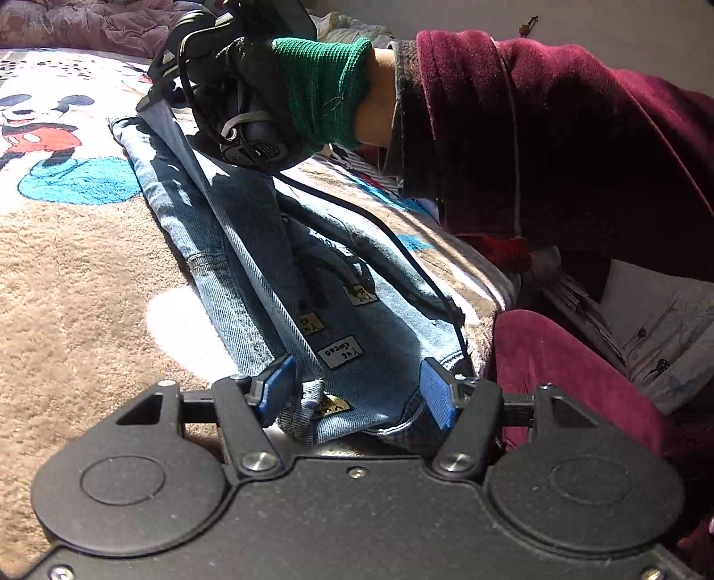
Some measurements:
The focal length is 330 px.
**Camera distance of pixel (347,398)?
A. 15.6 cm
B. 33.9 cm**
A

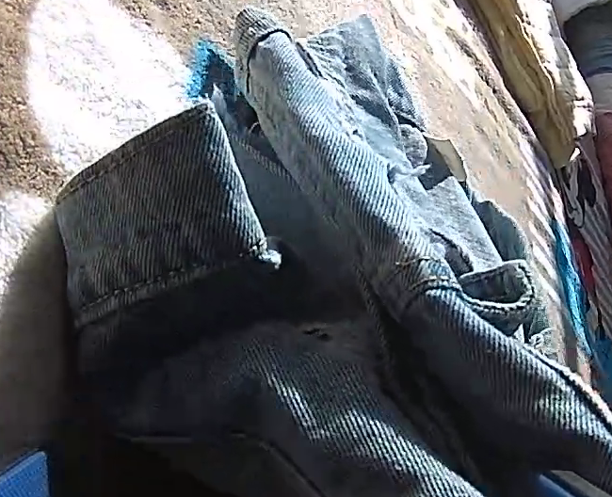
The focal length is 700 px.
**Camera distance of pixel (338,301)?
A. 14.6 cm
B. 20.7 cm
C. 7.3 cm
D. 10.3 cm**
A

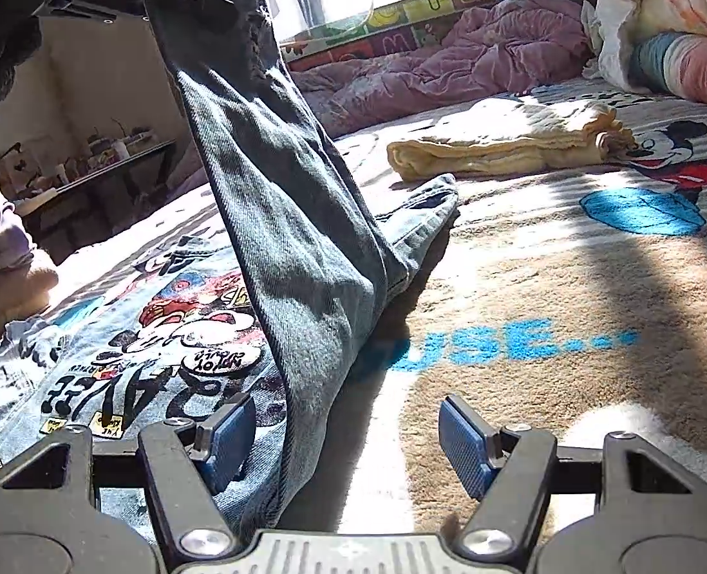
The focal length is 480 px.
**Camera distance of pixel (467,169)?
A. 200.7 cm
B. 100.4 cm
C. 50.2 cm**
C

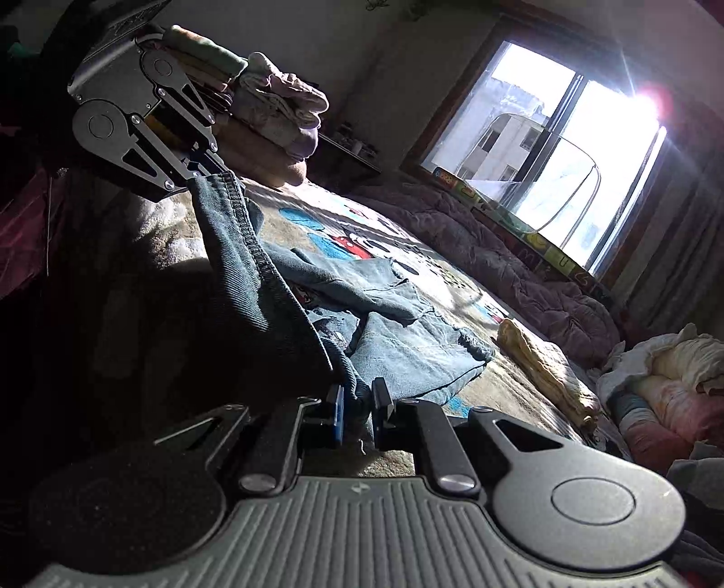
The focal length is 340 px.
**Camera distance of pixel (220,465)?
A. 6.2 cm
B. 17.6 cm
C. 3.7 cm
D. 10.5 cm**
A

